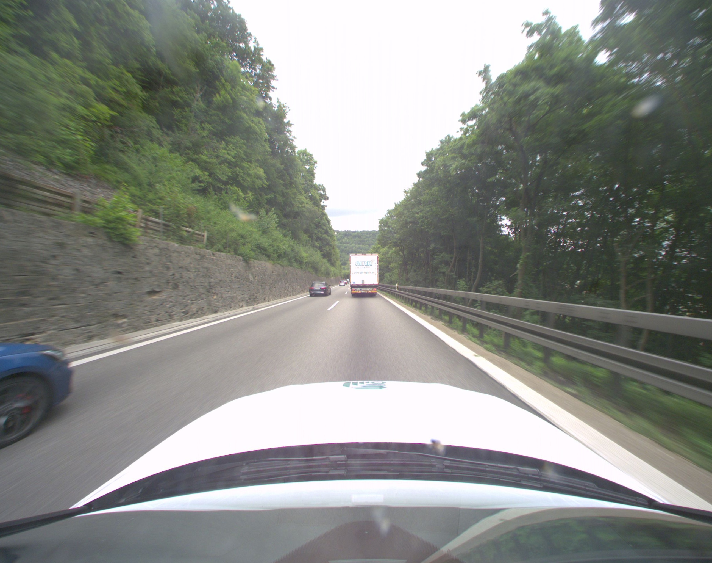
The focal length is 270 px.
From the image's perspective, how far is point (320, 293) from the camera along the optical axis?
25142mm

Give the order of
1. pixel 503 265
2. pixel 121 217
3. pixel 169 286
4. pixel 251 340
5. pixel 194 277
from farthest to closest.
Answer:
pixel 503 265
pixel 194 277
pixel 169 286
pixel 121 217
pixel 251 340

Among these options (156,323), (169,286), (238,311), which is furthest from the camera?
(238,311)

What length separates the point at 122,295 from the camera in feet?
25.4

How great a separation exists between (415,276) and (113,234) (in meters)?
31.0

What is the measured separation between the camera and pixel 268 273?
829 inches

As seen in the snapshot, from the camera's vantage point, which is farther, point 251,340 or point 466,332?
point 466,332

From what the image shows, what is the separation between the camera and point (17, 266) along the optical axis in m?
5.54

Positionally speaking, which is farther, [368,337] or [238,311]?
[238,311]

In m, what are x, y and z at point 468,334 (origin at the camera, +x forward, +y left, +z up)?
(7.95, -3.20, -1.60)

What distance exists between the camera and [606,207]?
49.0ft

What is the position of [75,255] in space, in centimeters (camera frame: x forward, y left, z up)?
(672, 721, 60)

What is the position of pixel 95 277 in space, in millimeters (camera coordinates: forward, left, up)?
(7095, 7072, 66)

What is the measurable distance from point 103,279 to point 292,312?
6.91m

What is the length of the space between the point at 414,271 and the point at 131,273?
113 ft

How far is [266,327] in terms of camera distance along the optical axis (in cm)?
890

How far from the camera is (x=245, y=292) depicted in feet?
52.1

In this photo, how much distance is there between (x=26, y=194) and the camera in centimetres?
639

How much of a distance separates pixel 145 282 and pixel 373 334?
762cm

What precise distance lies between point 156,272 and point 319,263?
135 ft

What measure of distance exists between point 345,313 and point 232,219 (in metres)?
11.9

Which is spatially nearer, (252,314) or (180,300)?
(180,300)

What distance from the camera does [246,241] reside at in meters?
18.3
